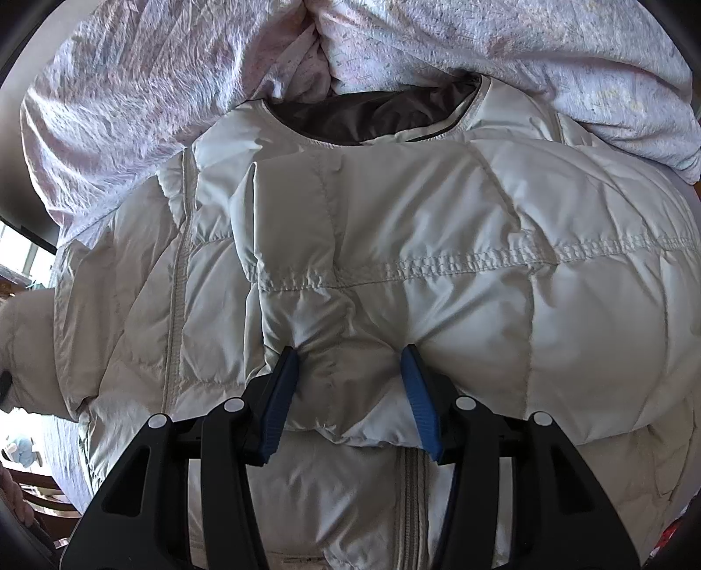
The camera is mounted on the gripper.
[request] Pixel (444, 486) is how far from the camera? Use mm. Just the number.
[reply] 82
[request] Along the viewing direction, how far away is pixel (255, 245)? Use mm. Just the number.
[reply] 110
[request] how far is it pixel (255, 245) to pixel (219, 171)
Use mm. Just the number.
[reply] 107
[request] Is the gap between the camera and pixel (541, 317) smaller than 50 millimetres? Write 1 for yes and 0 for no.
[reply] 0
